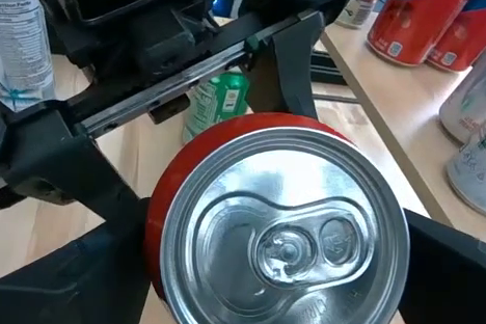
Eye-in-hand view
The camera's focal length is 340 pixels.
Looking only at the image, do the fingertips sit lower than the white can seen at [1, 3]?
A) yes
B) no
A)
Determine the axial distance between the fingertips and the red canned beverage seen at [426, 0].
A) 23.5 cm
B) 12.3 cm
A)
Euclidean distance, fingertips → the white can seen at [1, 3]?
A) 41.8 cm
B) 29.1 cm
B)
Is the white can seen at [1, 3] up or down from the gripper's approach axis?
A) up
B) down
A)
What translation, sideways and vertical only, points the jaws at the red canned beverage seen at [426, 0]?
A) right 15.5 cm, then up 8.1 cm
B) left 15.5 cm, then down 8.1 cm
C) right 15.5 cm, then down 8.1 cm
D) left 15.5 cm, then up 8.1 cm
A)
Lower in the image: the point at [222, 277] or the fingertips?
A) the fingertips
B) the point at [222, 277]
B)
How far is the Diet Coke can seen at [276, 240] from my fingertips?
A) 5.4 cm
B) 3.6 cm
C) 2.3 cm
B)
